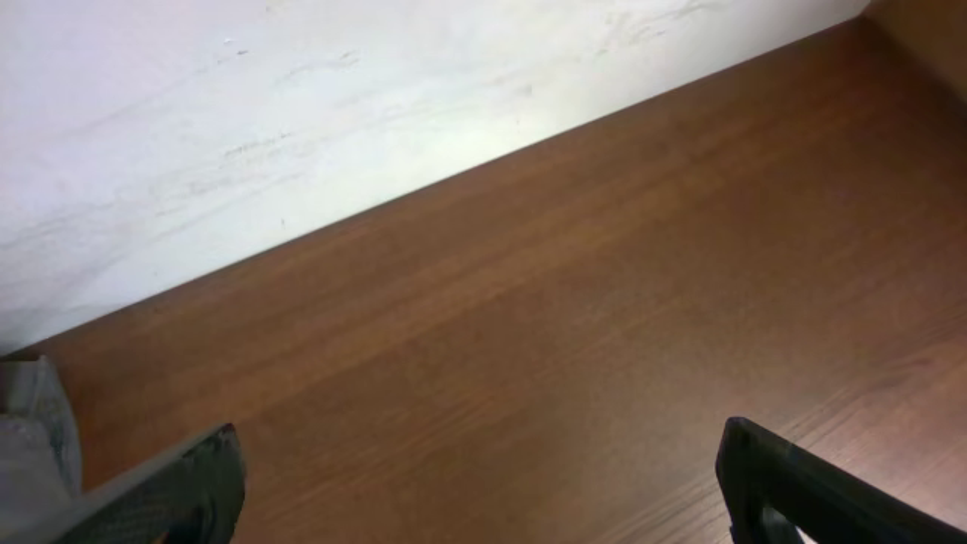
Input: If we only count the gripper's forward direction, how far is the grey garment near <38, 428> from the fingertips?
A) 10.8 in B) 7.7 in
Output: B
Input: Exercise: find the lateral displacement from the fingertips to the grey garment near <38, 428>.
A) left: 12.7 in B) right: 12.7 in
Output: A
